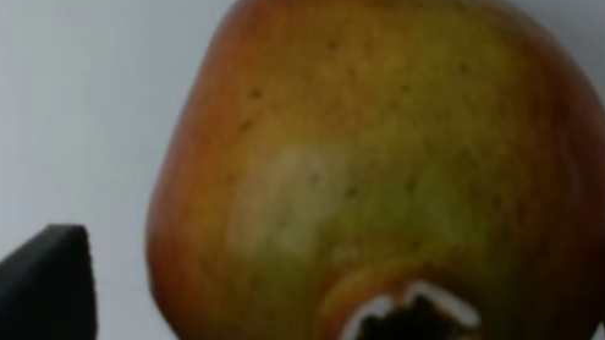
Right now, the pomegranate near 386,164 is 3.6 centimetres from the gripper tips.
